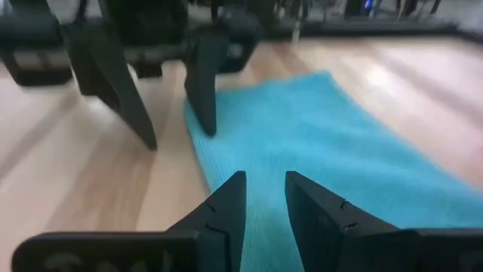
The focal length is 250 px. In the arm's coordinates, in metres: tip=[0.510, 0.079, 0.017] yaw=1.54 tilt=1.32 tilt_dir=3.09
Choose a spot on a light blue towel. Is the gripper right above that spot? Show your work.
Light blue towel: at (294, 127)
Spot straight below the gripper: (260, 220)
Gap right in the picture: about 0.032 m
Gap up in the picture: about 0.087 m
Picture right, in the arm's axes = (cos(yaw), sin(yaw)) = (cos(1.54), sin(1.54)) = (0.031, 1.000)
Picture up, in the arm's axes = (-sin(yaw), cos(yaw)) = (-1.000, 0.031)
Move = gap right * picture right + gap up * picture up = 0.032 * (0.031, 1.000) + 0.087 * (-1.000, 0.031) = (-0.086, 0.035) m
Target = tip + move = (0.510, 0.079) + (-0.086, 0.035) = (0.424, 0.114) m
Distance to move = sqrt((-0.086)^2 + 0.035^2) = 0.093 m
Lined up (within 0.02 m)? 0.093 >= 0.02, so no
